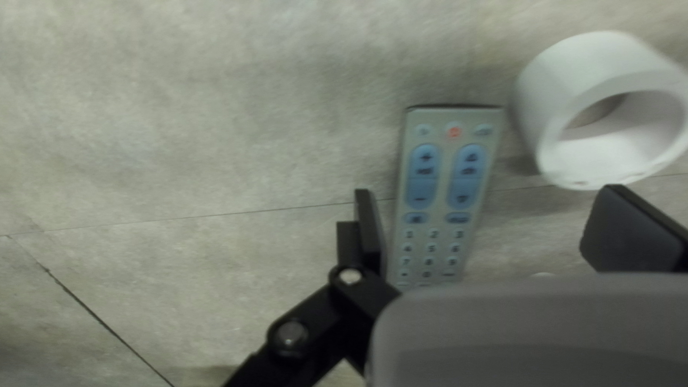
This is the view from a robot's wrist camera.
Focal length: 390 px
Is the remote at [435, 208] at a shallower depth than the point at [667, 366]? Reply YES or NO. NO.
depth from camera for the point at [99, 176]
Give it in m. Approx. 0.229m.
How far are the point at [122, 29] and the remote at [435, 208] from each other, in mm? Approx. 174mm.
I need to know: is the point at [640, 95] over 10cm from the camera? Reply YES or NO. YES.
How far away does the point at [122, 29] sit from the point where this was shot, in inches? Approx. 6.7in.
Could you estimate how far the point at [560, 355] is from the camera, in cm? Approx. 6.6cm.
